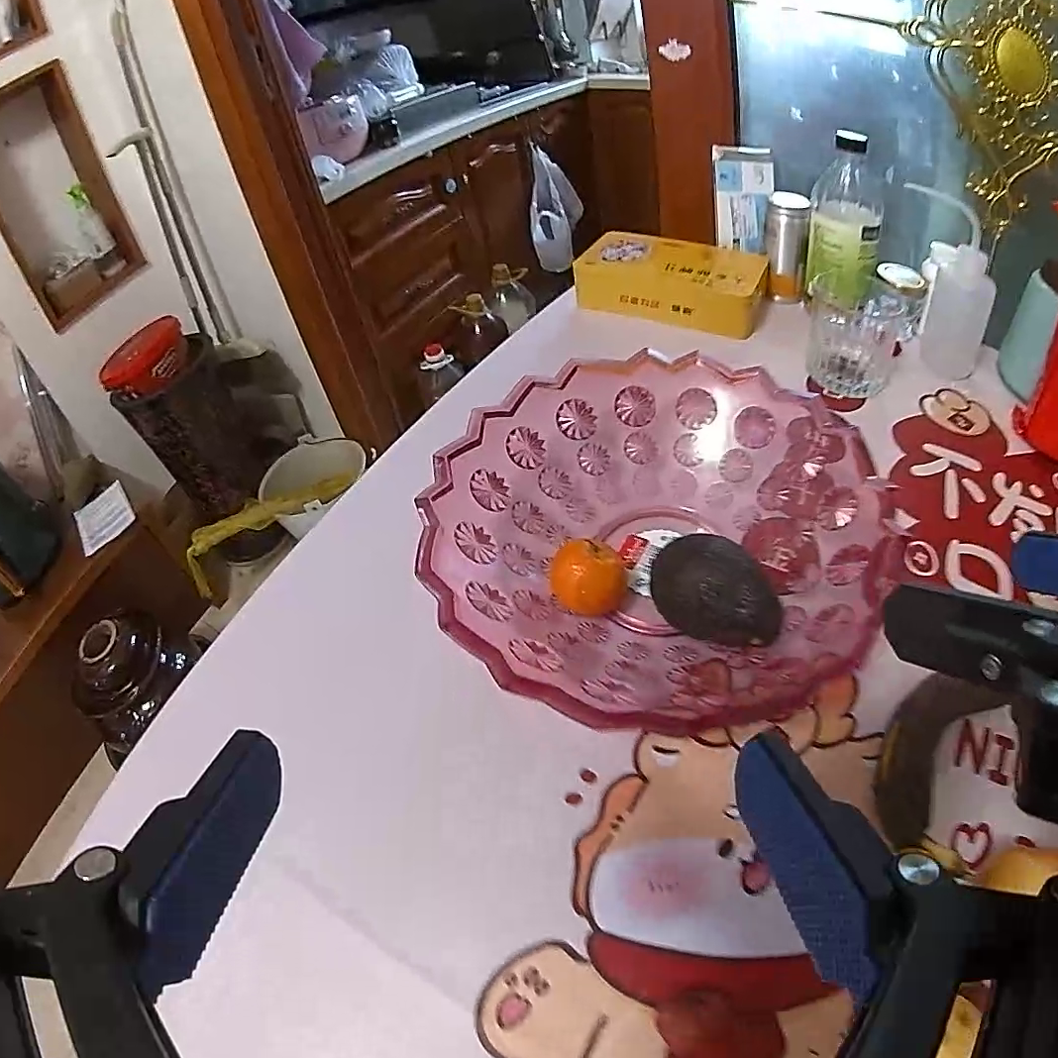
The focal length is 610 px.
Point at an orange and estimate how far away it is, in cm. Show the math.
Position in the image: (583, 575)
Edge pixels: (548, 578), (625, 578)
Apparent size = 625 - 548 = 77 px
Physical size ~ 4.3 cm
Depth = focal length * physical size / apparent size = 610 * 4.3 / 77 = 34.1 cm
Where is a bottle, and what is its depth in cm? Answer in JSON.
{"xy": [848, 194], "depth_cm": 40.7}
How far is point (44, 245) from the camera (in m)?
0.943
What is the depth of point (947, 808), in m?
0.246
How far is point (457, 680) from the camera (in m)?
0.350
